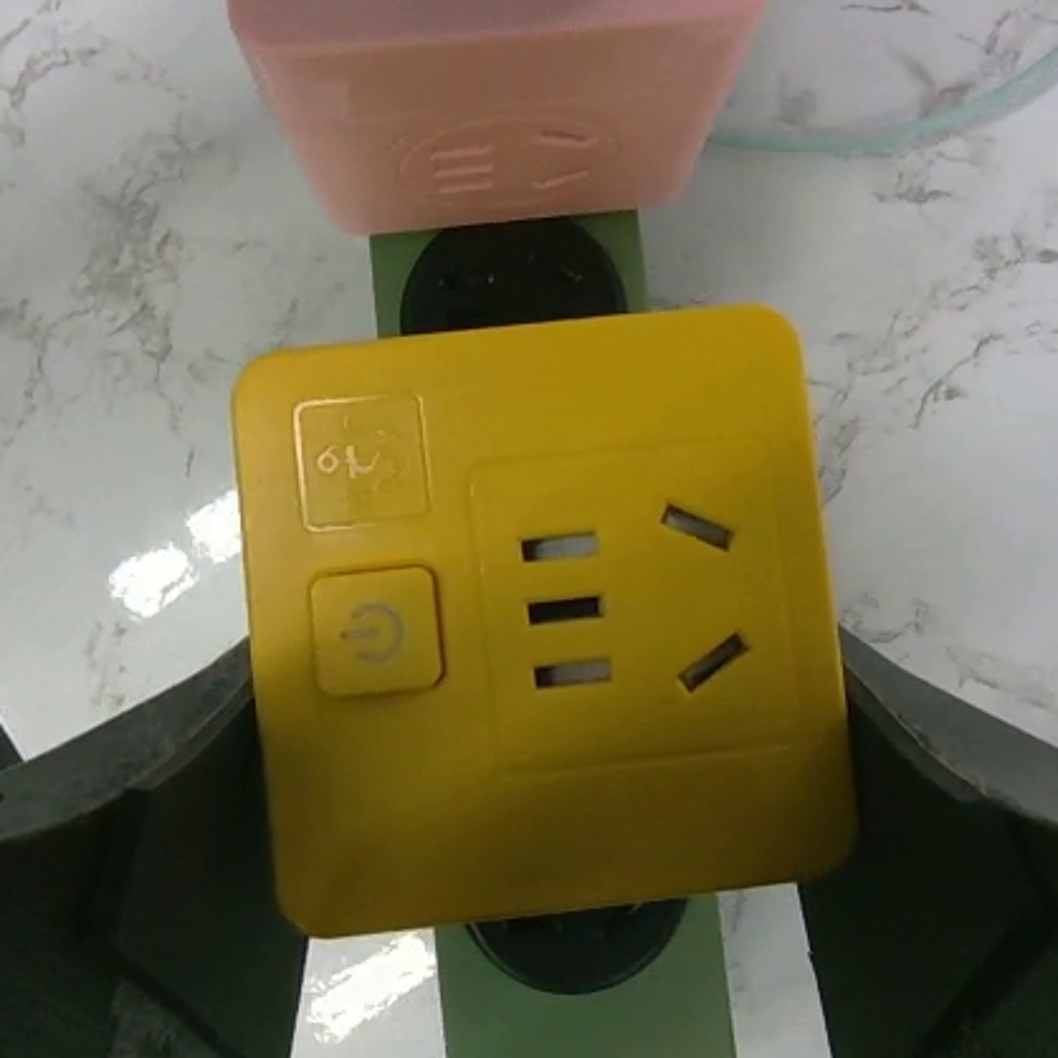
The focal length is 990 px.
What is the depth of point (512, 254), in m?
0.156
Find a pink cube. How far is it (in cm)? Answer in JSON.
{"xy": [469, 56], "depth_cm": 11.0}
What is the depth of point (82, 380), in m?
0.206
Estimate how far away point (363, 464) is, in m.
0.100
